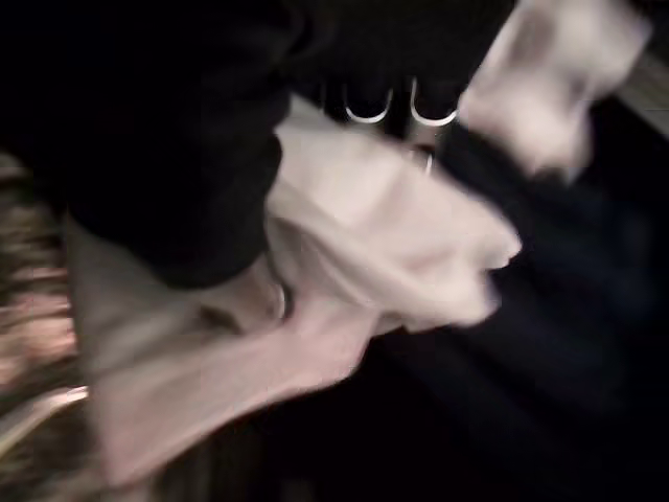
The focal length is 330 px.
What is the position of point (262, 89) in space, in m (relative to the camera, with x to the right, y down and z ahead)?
(-0.010, -0.031, 0.057)

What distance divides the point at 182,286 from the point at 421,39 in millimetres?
76

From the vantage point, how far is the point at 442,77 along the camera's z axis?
70 mm

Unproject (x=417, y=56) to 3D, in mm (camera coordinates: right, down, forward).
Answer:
(20, -42, 66)

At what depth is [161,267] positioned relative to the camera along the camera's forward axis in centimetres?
8.0

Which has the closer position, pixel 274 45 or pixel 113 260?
pixel 274 45

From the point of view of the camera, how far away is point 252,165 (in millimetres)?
66

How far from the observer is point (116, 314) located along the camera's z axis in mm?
91

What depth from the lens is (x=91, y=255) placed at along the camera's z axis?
0.09 meters

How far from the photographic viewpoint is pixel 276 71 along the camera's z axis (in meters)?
0.06

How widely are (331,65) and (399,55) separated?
0.044 feet

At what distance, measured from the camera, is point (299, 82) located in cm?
7.0

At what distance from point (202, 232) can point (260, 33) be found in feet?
0.13

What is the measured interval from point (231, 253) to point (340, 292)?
33mm

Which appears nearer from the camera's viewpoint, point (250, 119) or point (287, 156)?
point (250, 119)

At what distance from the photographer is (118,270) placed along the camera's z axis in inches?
3.66

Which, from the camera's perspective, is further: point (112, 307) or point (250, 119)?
point (112, 307)

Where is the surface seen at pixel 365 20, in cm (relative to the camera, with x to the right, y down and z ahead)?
(0.8, -4.4, 5.9)

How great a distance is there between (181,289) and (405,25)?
0.08m

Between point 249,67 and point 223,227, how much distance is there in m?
0.03

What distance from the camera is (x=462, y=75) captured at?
2.76 inches
